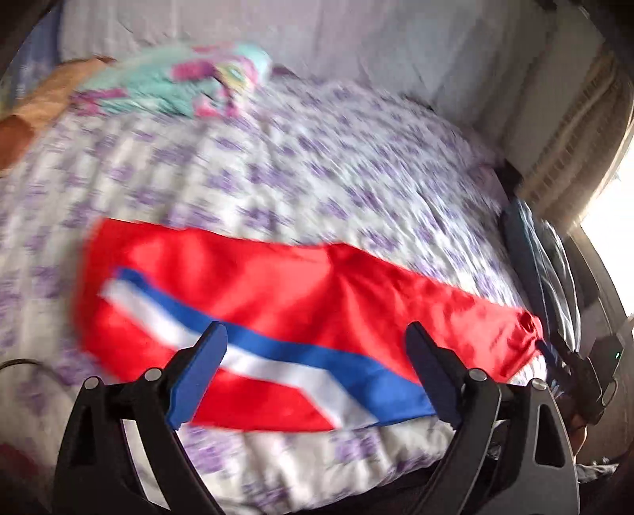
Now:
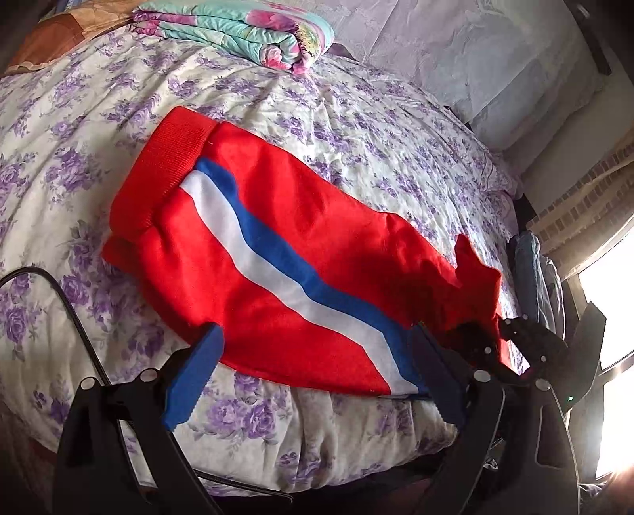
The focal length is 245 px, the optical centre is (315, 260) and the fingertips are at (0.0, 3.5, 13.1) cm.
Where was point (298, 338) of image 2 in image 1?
[235, 391]
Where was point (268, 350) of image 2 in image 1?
[210, 404]
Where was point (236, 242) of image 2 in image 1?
[160, 325]
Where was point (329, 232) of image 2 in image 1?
[253, 289]
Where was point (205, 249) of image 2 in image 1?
[133, 338]
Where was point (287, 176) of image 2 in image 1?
[199, 253]
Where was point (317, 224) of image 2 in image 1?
[238, 287]
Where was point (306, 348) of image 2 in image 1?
[243, 398]
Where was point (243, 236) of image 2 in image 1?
[166, 318]
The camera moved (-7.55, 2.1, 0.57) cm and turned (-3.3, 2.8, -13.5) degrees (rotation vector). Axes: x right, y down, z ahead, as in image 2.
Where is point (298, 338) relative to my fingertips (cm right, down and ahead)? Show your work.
Match in image 1: (235, 391)
Lens distortion: too large to triangulate
Estimated depth ≈ 14.1 cm
Right of the camera ≈ -1.0 cm
Down from the camera ≈ 4.7 cm
Offset = (right, down, depth) - fingertips = (-1.0, 4.7, 14.1) - (0.0, 3.5, 13.1) = (-1.0, 1.2, 1.0) cm
Is that point where the fingertips would close? maybe
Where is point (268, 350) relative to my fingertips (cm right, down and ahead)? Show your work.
Match in image 1: (210, 404)
Lens distortion: too large to triangulate
Estimated depth ≈ 12.6 cm
Right of the camera ≈ -2.6 cm
Down from the camera ≈ 4.9 cm
Offset = (right, down, depth) - fingertips = (-2.6, 4.9, 12.6) - (0.0, 3.5, 13.1) = (-2.6, 1.4, -0.5) cm
Is that point where the fingertips would close? maybe
